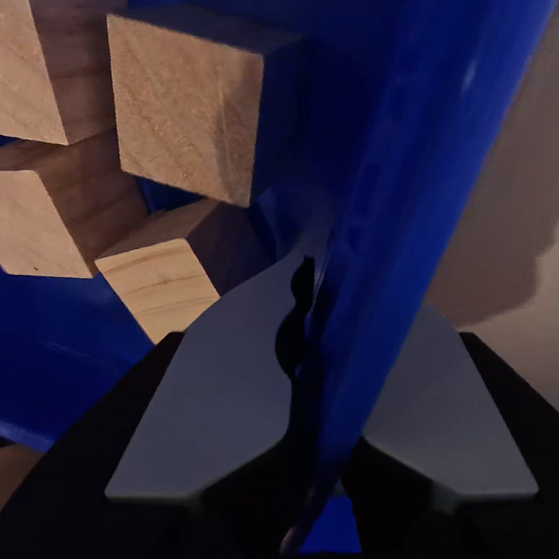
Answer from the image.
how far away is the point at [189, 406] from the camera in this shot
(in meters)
About 0.080 m.
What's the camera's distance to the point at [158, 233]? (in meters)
About 0.141 m.
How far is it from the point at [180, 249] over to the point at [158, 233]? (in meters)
About 0.015 m.
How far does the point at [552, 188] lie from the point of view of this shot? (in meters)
About 0.128 m.
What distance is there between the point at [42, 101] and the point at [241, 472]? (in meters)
About 0.103 m.
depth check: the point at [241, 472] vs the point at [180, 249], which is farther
The point at [180, 249].
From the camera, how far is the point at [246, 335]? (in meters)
About 0.097 m.
